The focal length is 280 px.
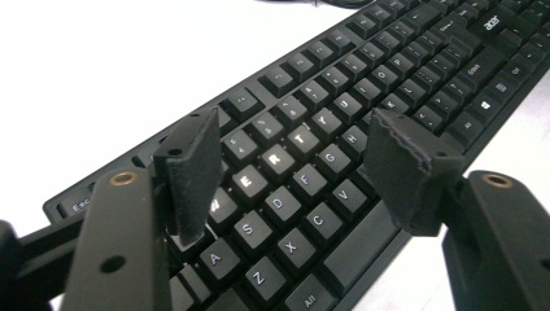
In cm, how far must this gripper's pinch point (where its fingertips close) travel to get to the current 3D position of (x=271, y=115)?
5.4

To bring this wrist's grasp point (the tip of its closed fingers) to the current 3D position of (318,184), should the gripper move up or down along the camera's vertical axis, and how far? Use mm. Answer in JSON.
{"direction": "down", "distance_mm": 19}

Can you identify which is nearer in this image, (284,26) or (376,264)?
(376,264)

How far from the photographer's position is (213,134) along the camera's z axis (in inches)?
3.96

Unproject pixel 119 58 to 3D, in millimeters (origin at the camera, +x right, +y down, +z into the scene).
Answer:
(-108, -67, 195)

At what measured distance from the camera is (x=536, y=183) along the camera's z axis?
0.177 meters

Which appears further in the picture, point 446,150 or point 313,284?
point 313,284

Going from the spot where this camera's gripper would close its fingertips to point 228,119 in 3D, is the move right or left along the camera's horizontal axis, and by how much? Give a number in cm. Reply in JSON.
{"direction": "left", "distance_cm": 3.0}

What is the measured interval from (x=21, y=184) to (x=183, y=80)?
0.107m

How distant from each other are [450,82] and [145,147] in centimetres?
19.2

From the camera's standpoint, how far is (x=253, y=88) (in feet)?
0.555

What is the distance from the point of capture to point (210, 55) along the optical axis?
0.205m

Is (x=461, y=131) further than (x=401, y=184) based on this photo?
Yes

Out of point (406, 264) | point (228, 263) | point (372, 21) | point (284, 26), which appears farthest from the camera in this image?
point (284, 26)

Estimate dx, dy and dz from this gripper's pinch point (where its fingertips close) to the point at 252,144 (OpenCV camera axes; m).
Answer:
(-0.017, -0.001, 0.040)

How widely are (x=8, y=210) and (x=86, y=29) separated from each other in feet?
0.452

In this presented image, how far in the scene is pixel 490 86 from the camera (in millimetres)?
187

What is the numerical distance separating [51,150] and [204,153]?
0.403 feet

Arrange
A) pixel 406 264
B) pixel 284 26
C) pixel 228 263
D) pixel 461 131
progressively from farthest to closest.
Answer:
1. pixel 284 26
2. pixel 461 131
3. pixel 406 264
4. pixel 228 263

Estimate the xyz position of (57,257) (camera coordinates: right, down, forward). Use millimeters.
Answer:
(-49, 23, 63)

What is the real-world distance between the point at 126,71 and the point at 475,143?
0.748ft

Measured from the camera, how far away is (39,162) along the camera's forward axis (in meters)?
0.153

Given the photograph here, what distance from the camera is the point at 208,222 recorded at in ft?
0.429

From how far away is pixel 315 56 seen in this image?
18.2cm

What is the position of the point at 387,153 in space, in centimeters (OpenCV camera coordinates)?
(3.8, -0.1, 9.5)

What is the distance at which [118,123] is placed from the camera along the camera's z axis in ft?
0.557

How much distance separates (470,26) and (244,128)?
20.1cm
